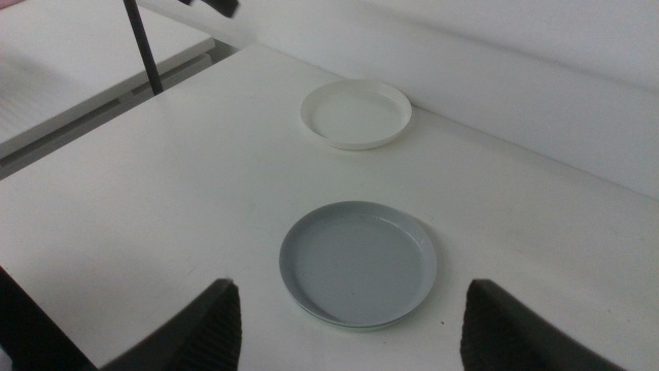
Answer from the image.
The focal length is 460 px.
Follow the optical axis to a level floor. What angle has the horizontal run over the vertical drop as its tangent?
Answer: 46°
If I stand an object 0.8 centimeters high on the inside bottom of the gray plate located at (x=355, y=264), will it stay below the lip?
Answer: yep
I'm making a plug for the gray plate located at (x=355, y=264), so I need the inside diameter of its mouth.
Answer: 17.2 centimeters
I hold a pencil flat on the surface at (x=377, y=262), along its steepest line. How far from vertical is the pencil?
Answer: 88°
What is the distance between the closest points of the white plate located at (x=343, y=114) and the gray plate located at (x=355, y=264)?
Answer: 11.9 centimeters
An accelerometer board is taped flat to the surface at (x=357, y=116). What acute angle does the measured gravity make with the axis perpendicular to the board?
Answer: 1°
